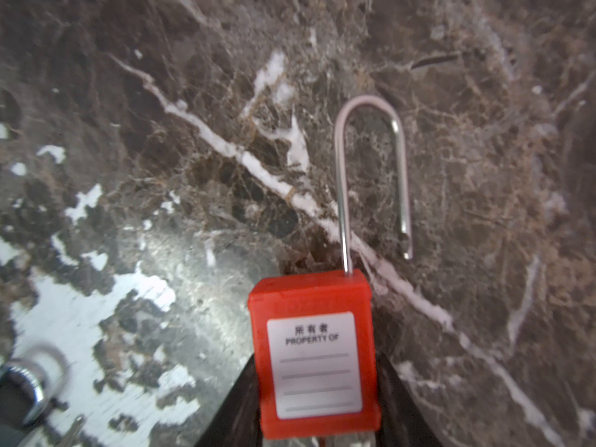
Q: How far off is the surface at [127, 269] from whoever took this picture?
(a) 16 inches (b) 5 inches (c) 9 inches (d) 2 inches
A: b
Q: Estimate the camera's range to the surface at [580, 133].
(a) 2 inches (b) 3 inches
A: b
Q: Any idea how far the surface at [127, 269] is from the surface at [386, 266]? No need to be exact.
A: 4 inches.
Q: distance the surface at [446, 278] and the surface at [320, 19]
(a) 4 inches (b) 9 inches (c) 2 inches
A: a
Q: Estimate the distance that separates the surface at [580, 133] and the surface at [333, 70].
(a) 8 inches (b) 17 inches (c) 4 inches (d) 35 inches
A: c
Q: If I'm looking through this camera, how far away is the surface at [386, 266]? No need to be exact.
A: 4 inches.
Q: From where this photo was taken, how far away is the surface at [446, 278]?
(a) 3 inches (b) 2 inches (c) 4 inches
A: c
